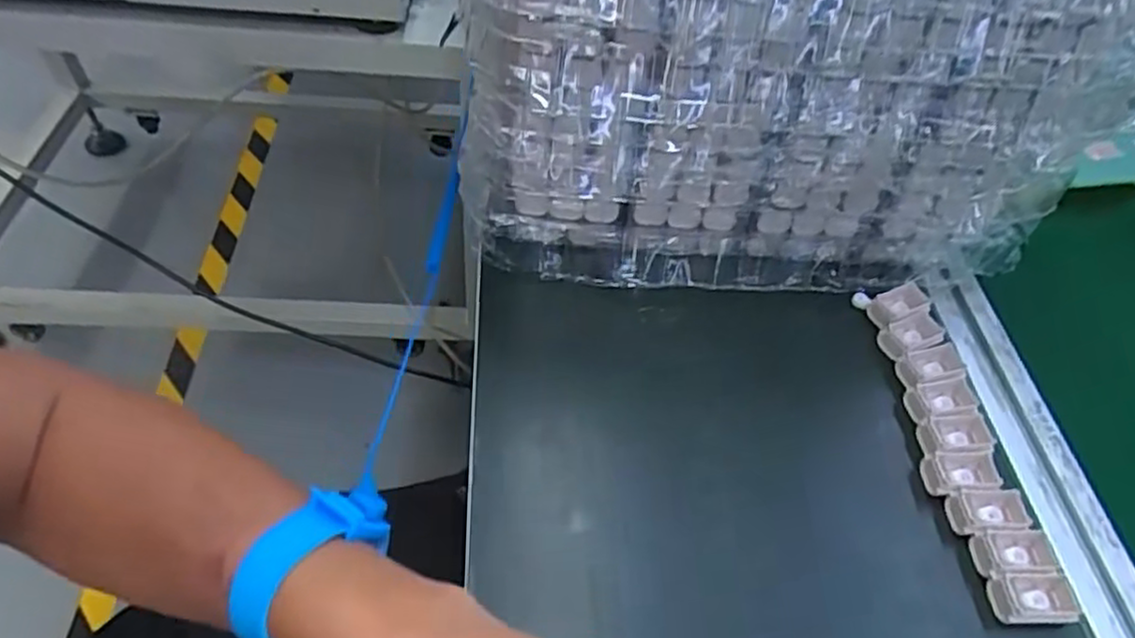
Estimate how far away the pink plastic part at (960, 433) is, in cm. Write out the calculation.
Endpoints: (916, 438), (989, 430)
Physical span ~ 4.0 cm
Span in pixels = sqrt((989 - 916)**2 + (438 - 430)**2) = 73 px
Focal length ~ 700 px
Depth = focal length * physical span / span in pixels = 700 * 4.0 / 73 = 38.4 cm
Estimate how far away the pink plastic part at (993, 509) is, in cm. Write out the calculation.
Endpoints: (946, 516), (1025, 506)
Physical span ~ 4.1 cm
Span in pixels = sqrt((1025 - 946)**2 + (516 - 506)**2) = 80 px
Depth = focal length * physical span / span in pixels = 700 * 4.1 / 80 = 35.9 cm
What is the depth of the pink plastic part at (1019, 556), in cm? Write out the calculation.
Endpoints: (971, 555), (1050, 548)
Physical span ~ 4.0 cm
Span in pixels = sqrt((1050 - 971)**2 + (555 - 548)**2) = 79 px
Depth = focal length * physical span / span in pixels = 700 * 4.0 / 79 = 35.4 cm
